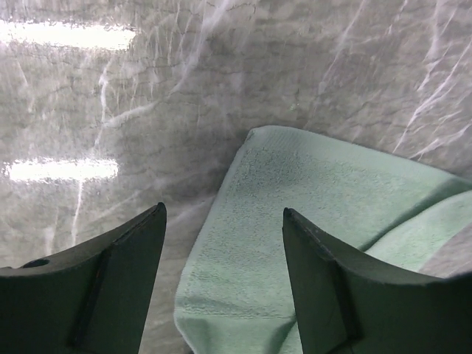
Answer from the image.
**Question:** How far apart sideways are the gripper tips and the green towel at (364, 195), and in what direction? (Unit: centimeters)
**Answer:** 10.3 to the right

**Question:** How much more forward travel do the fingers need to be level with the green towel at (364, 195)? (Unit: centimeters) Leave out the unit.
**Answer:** 4.8

